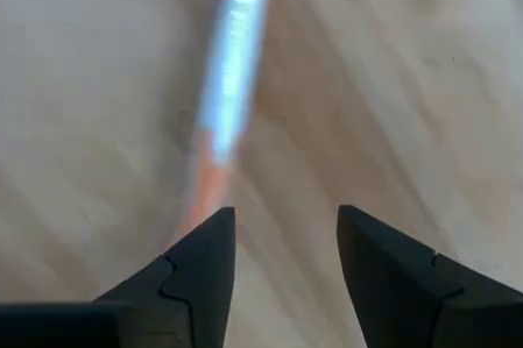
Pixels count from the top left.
Q: Does the end effector have to travel left to line up with the orange-accent toothbrush at pixel 225,97?
A: Yes.
Q: In the direction the gripper is pointing, how far off is the orange-accent toothbrush at pixel 225,97? Reply in plain English.
A: Measured along the approach axis, the fingertips are short of the orange-accent toothbrush at pixel 225,97 by 1.1 inches.
Q: Tool frame: the orange-accent toothbrush at pixel 225,97's up/down offset from the tool axis? Reply in plain English.
A: The TCP, moving up or down in the tool frame to center on the orange-accent toothbrush at pixel 225,97, needs to go 1.2 inches up.
